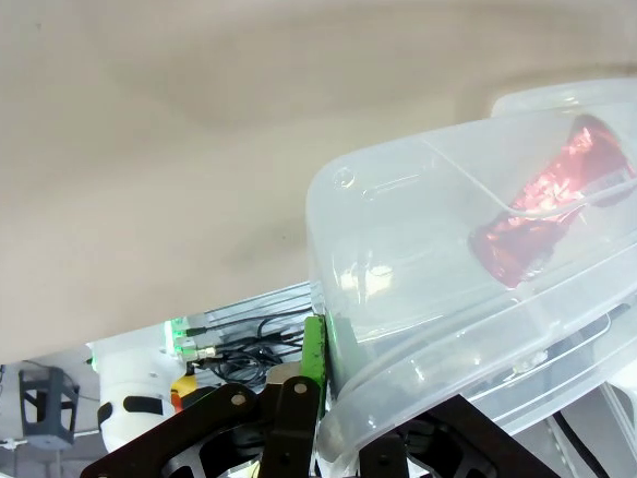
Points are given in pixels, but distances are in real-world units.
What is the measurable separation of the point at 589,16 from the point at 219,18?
33.8 centimetres

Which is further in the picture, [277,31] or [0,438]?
[0,438]

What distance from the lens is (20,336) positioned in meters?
0.371

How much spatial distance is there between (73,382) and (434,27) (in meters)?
2.621

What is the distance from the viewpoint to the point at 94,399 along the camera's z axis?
2235mm

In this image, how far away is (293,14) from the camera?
23.1 cm

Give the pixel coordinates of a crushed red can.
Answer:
(548,214)

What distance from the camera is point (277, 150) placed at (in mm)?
306

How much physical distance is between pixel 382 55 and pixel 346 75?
0.031m

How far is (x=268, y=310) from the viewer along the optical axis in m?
0.692

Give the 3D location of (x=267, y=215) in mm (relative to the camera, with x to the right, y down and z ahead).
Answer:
(-45, -21, 353)

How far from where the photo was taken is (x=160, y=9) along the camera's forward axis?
20.2 centimetres

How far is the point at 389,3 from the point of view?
0.240 m

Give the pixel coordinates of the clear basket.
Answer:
(395, 243)

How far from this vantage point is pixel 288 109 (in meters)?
0.283

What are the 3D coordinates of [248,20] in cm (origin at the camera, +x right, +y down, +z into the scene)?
(-4.4, -14.1, 22.6)

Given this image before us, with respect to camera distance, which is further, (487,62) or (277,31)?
(487,62)

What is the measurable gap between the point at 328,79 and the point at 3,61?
0.233 metres

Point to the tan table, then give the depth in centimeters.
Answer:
(178, 144), 27.6 centimeters

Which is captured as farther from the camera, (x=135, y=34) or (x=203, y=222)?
(x=203, y=222)
